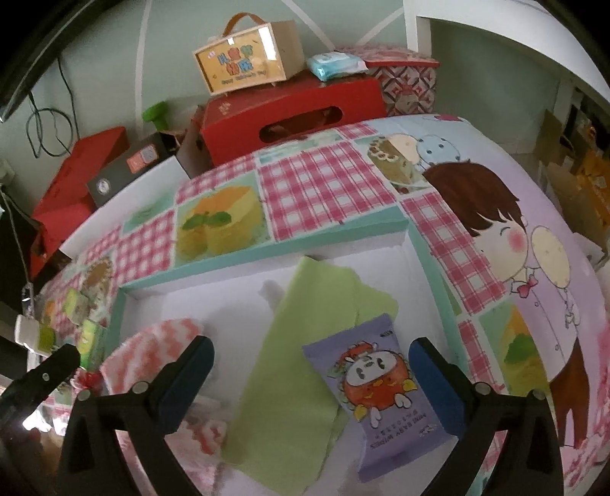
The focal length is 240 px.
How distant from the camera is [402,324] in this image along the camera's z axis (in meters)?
0.152

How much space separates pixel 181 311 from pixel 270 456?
0.479 feet

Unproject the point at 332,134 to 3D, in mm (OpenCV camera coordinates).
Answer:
(32, -184, 284)

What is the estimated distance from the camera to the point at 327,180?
0.236m

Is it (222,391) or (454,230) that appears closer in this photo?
(222,391)

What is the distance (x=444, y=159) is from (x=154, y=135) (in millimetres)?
423

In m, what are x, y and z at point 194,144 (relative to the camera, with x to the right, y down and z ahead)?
(-0.223, -0.241, 0.368)

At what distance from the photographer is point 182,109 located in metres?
0.445

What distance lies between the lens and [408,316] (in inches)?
6.03

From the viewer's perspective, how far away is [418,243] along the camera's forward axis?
15.7cm

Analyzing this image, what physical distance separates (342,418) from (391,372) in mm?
44

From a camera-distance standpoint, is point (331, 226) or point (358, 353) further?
point (331, 226)

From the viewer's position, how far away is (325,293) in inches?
6.80

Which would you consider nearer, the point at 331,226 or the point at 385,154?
the point at 331,226

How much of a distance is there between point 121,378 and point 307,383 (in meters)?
0.130

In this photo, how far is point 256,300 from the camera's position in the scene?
0.183 meters

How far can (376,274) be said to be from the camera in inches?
6.86
